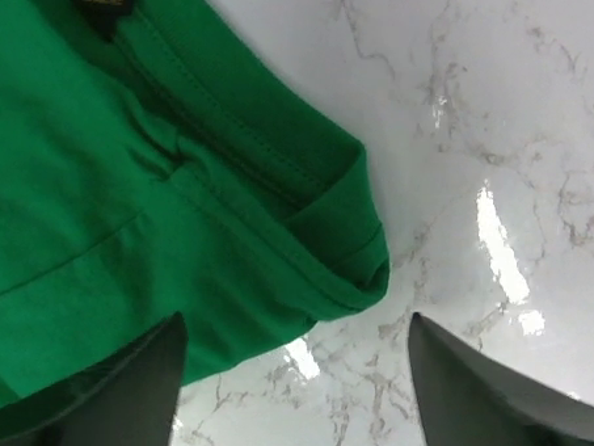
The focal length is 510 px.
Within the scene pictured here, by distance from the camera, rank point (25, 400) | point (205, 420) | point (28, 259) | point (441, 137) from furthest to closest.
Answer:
1. point (205, 420)
2. point (28, 259)
3. point (441, 137)
4. point (25, 400)

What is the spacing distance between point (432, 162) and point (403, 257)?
3.0cm

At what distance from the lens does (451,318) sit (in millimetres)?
158

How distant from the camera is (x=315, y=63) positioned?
0.464 ft

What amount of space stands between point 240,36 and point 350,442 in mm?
139

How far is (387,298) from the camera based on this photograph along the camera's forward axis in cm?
16.0

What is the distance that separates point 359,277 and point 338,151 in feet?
0.122

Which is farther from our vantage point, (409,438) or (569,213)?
(409,438)

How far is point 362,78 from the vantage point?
141 millimetres

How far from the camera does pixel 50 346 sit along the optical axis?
0.171 m

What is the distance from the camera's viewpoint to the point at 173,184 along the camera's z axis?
146mm

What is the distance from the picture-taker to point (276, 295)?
15.3 centimetres

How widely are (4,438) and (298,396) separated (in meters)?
0.121

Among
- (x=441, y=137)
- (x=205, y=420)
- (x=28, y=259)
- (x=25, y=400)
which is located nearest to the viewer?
(x=25, y=400)

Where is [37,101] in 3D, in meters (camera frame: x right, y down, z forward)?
(-0.074, -0.034, 0.148)

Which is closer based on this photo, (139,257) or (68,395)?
(68,395)

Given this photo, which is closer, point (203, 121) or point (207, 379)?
point (203, 121)

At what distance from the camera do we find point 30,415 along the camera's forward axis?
0.260 ft

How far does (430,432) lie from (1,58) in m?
0.153

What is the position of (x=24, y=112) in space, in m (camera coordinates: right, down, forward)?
(-0.079, -0.032, 0.150)

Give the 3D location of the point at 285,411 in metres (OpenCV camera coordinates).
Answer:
(-0.004, 0.067, 0.178)

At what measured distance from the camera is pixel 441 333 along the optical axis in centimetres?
12.5
